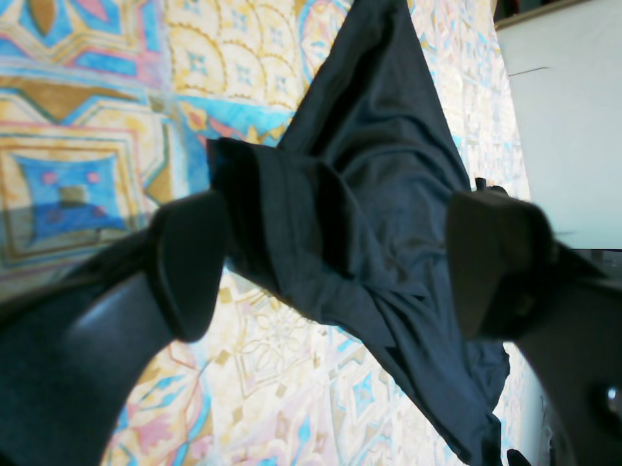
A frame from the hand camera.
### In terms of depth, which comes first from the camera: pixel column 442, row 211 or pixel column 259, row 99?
pixel column 259, row 99

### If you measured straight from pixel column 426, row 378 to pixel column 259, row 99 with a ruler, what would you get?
12.1 inches

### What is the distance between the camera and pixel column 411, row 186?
13.4 inches

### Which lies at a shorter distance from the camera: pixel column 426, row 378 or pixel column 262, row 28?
pixel column 262, row 28

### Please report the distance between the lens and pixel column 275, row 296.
8.4 inches

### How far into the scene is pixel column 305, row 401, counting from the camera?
9.1 inches

